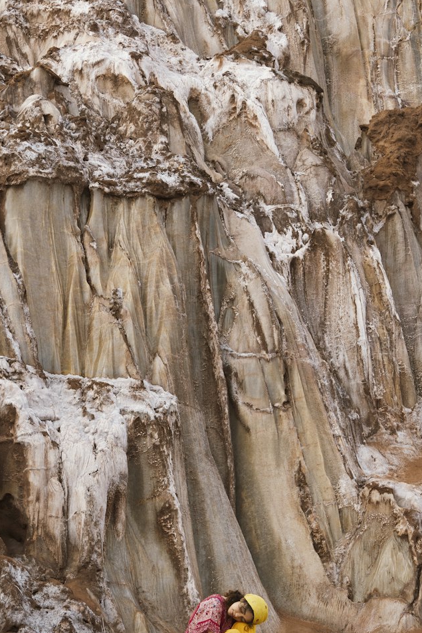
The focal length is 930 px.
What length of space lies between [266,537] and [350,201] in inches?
345

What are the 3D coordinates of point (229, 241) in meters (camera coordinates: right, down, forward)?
(0.34, -1.39, 17.43)

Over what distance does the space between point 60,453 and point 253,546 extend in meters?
4.49

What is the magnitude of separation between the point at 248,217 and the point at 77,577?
30.4 feet

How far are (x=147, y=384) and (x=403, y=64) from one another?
14.4 metres

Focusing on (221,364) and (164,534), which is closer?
(164,534)

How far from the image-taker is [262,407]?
51.8ft

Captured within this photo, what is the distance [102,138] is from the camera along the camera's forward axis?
17620 mm

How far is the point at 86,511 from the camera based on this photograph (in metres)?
11.5

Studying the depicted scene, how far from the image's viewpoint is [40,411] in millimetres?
12426

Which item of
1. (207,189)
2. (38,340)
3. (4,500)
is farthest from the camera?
(207,189)

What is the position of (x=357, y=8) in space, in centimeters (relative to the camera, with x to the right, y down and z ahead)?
(392, -823, 2550)

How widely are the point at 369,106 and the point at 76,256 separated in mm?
11950

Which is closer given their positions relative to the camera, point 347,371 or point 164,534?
point 164,534

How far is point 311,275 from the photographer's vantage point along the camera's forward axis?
19494 millimetres

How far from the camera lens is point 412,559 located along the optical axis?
1430cm

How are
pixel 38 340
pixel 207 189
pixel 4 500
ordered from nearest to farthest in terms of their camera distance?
pixel 4 500, pixel 38 340, pixel 207 189

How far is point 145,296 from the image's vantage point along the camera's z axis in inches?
597

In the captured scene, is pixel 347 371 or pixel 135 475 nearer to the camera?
pixel 135 475

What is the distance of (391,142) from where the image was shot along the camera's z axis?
22892mm

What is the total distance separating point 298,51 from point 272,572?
14255mm

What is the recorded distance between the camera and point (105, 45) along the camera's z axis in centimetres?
2024

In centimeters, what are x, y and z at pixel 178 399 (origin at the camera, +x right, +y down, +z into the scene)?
(-50, 129, 1439)
